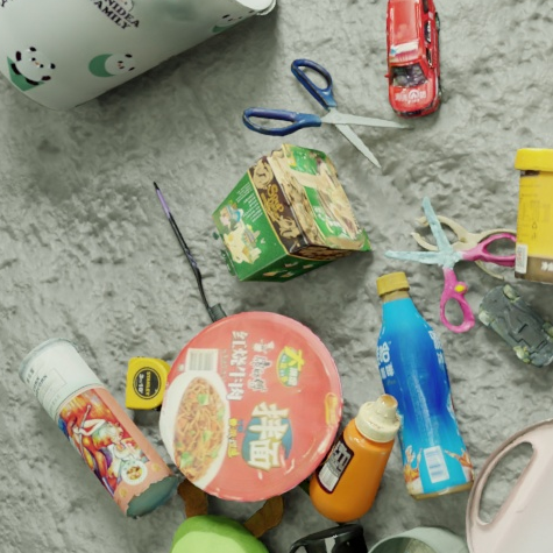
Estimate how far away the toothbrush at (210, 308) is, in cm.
115.9
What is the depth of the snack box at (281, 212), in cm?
107.0
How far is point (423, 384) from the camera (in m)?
0.998
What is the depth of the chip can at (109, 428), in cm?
116.4
